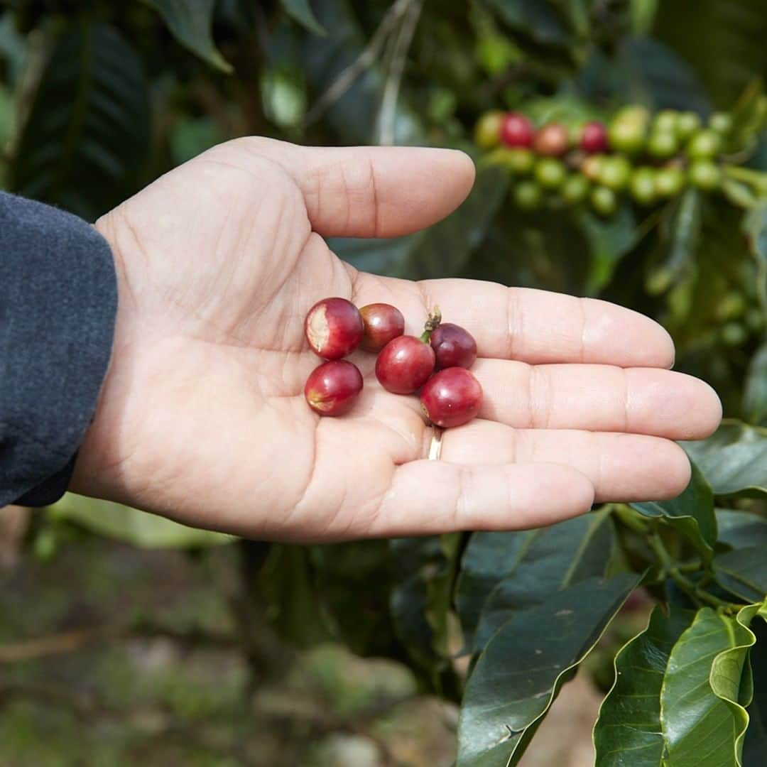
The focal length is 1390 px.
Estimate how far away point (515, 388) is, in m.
0.38
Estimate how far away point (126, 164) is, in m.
0.48
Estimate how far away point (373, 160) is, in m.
0.38
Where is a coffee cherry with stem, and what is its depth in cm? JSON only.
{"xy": [408, 360], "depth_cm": 38.7}
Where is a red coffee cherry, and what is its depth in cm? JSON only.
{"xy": [334, 328], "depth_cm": 37.8}
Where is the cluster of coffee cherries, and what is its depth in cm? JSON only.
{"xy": [606, 156], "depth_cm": 49.9}
